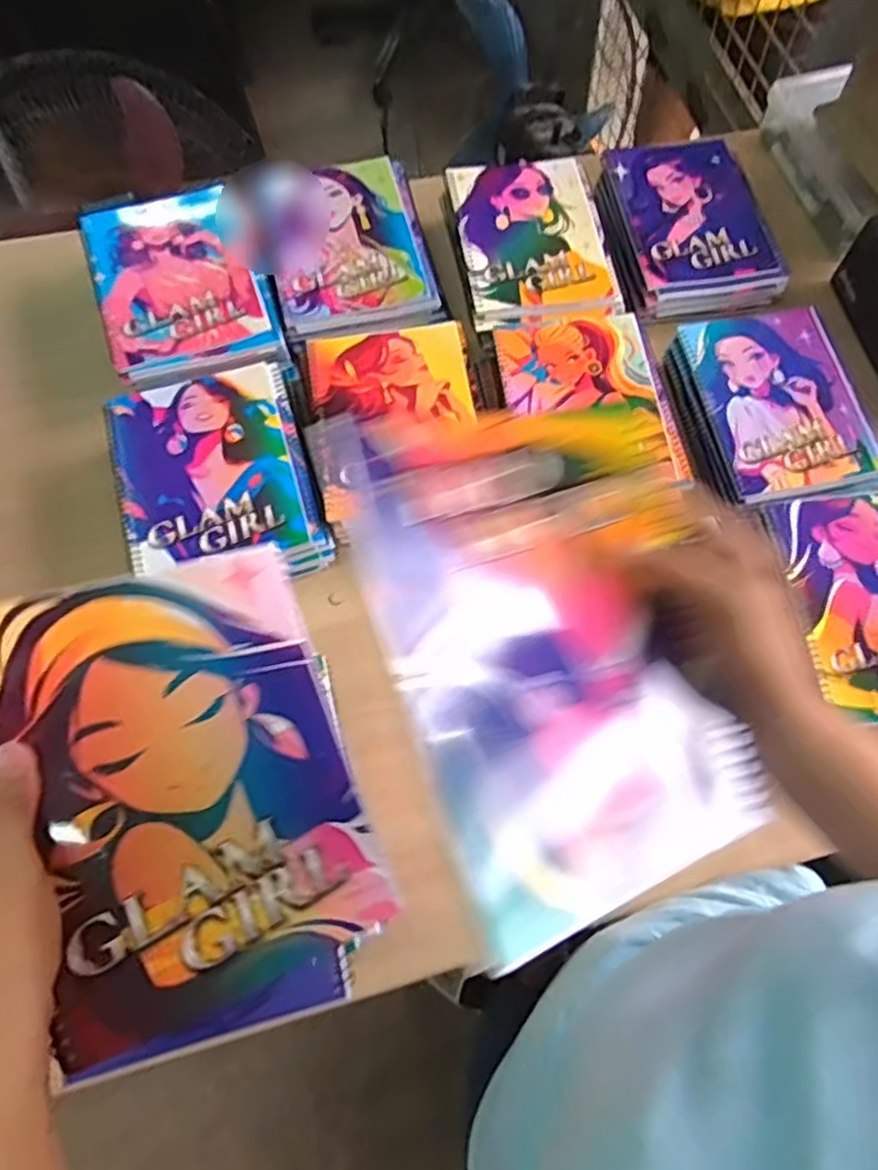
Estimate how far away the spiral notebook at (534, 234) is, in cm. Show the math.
Endpoints: (518, 163), (549, 314)
Physical size ≈ 16.4 cm
Size in pixels = √((549 − 518)² + (314 − 163)²) = 154 px
Focal length ≈ 680 px
Depth = focal length × physical size / size in pixels = 680 × 16.4 / 154 = 72.4 cm
